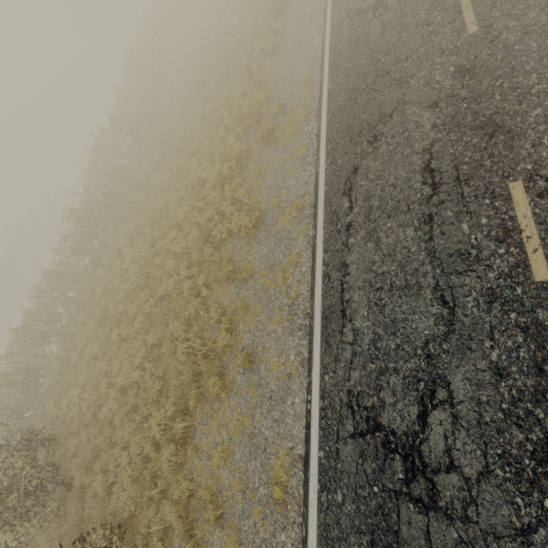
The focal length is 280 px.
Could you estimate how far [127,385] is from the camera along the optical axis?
30.1 ft

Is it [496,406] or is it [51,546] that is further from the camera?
[51,546]

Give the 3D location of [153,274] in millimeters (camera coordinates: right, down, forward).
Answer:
(-4755, 36, 10962)

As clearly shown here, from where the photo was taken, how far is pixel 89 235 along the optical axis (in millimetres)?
15147

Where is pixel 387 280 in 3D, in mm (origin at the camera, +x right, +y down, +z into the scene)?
(2182, 118, 5324)

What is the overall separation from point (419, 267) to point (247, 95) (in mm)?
10870

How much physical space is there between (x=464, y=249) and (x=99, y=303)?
13.5 metres

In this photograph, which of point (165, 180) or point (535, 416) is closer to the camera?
point (535, 416)

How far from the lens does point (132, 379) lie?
28.6 feet

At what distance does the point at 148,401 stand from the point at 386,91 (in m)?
10.8

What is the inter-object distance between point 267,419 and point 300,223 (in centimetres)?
480

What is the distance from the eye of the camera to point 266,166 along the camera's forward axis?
9.21 m

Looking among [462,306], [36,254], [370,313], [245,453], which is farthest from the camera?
[36,254]

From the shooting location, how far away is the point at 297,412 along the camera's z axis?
5.64 m

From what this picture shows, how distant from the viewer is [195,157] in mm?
12046

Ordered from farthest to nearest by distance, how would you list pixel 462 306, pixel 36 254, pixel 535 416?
pixel 36 254
pixel 462 306
pixel 535 416

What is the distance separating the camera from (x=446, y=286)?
15.4ft

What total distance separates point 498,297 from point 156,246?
35.3 ft

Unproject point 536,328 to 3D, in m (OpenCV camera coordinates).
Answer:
(3.65, 0.76, 3.86)

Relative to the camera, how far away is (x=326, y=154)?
7558 millimetres

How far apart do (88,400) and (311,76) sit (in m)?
13.4

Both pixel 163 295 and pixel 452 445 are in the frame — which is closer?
pixel 452 445
